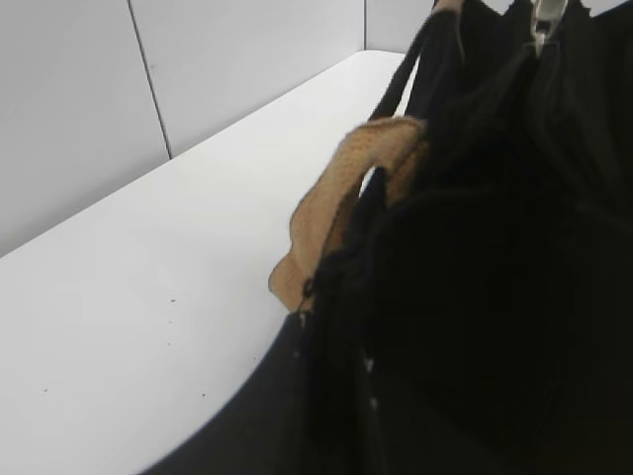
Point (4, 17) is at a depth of thirty-nine centimetres.
